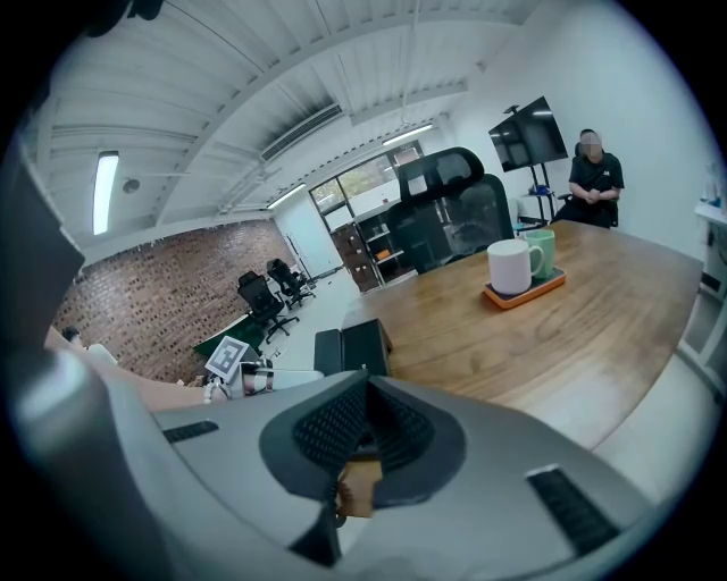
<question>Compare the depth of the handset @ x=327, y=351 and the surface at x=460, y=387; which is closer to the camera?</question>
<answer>surface at x=460, y=387</answer>
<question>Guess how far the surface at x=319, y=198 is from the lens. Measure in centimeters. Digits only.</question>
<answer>419.1</answer>
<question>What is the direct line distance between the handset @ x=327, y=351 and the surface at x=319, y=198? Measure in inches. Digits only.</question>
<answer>189.7</answer>
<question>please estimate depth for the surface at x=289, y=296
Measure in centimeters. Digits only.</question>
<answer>338.4</answer>
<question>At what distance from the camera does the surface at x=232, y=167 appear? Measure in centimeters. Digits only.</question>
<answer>189.8</answer>
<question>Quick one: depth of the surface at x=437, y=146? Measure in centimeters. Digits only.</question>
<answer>299.3</answer>
